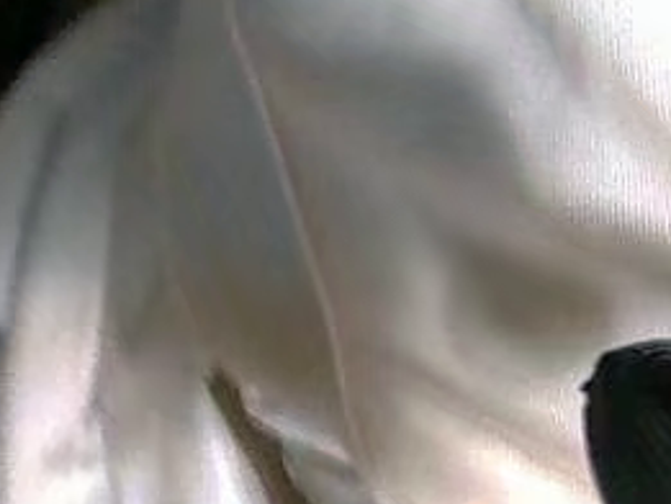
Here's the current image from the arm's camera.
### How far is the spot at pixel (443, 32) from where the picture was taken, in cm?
15.3

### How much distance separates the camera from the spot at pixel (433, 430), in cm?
14.6

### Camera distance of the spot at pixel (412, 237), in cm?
15.1

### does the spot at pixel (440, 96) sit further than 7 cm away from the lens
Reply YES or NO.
YES.

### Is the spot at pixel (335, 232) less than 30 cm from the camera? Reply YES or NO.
YES.

